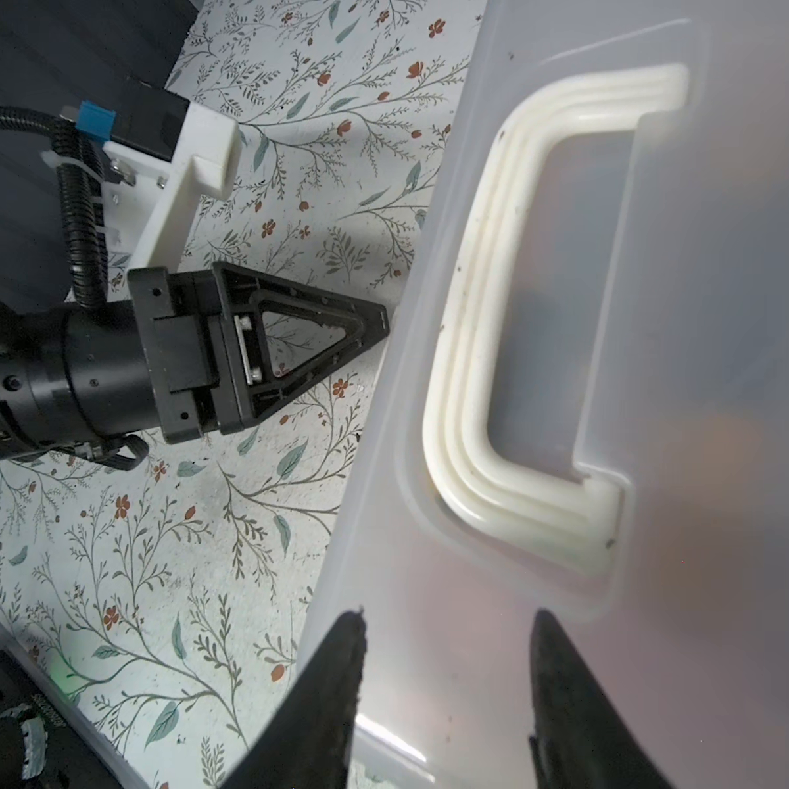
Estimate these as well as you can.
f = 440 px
how far is the hand from the white handle at column 463, row 341 at the finger tips
A rough figure will do.
About 7 centimetres.

